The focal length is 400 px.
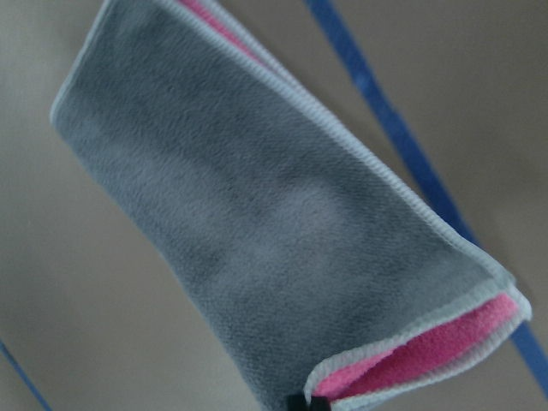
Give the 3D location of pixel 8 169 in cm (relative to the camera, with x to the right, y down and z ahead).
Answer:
(-19.2, -2.5, 28.5)

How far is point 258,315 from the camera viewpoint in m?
0.210

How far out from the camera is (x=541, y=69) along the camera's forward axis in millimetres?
155

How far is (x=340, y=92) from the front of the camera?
18.4 centimetres

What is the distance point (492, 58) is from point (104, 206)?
234 millimetres

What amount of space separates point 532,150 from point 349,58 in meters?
0.087

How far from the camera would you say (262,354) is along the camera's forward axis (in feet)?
0.661

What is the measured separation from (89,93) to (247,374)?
0.609ft

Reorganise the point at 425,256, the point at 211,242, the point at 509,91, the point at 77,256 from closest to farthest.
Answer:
the point at 509,91 → the point at 425,256 → the point at 211,242 → the point at 77,256

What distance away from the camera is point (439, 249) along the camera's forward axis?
0.187 meters

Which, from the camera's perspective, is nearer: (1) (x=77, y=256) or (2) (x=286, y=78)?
(2) (x=286, y=78)

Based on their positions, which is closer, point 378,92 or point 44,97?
point 378,92

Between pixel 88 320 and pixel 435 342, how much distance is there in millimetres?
256

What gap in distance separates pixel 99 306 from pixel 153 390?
0.079 metres

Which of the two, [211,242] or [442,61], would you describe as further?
[211,242]

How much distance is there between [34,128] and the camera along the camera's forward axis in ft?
0.861

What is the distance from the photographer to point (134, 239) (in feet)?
0.860

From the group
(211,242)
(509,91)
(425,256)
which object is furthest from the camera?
(211,242)

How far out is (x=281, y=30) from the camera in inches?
7.30

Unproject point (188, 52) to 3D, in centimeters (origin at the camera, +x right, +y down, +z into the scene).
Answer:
(-4.5, -8.0, 20.9)

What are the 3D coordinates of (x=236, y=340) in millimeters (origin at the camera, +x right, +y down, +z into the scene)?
(-20, 72, 208)

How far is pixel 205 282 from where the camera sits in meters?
0.224

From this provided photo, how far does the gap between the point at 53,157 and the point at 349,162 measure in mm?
199
